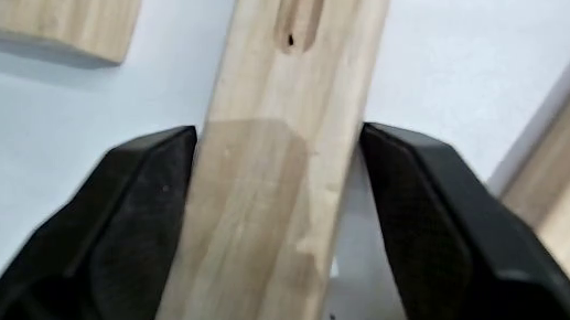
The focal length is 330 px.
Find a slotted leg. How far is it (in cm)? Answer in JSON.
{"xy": [294, 95], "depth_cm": 8.7}
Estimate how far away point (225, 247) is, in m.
0.086
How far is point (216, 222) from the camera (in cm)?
8.7
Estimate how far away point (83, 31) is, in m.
0.101
